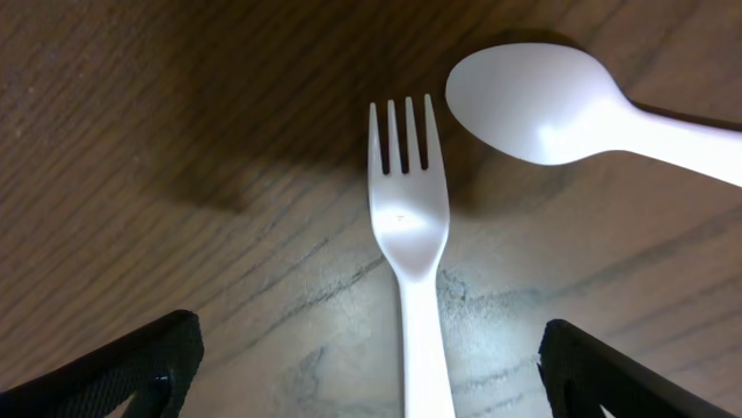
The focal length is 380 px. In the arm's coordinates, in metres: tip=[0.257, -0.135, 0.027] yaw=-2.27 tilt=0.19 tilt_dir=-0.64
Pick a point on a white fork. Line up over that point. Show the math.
White fork: pixel (408, 226)
Where the gripper would land: (369, 279)
Gap right in the picture: about 0.012 m
Gap up in the picture: about 0.021 m
Picture right, in the arm's axes = (cos(yaw), sin(yaw)) = (cos(-2.27), sin(-2.27)) = (-0.644, -0.765)
Picture up, in the arm's axes = (-sin(yaw), cos(yaw)) = (0.765, -0.644)
Move = gap right * picture right + gap up * picture up = 0.012 * (-0.644, -0.765) + 0.021 * (0.765, -0.644) = (0.008, -0.023) m
New position = tip + move = (0.257, -0.135) + (0.008, -0.023) = (0.265, -0.158) m
Length of the move = sqrt(0.008^2 + (-0.023)^2) = 0.024 m
Lined up before the move (within 0.02 m)? 0.024 >= 0.02, so no
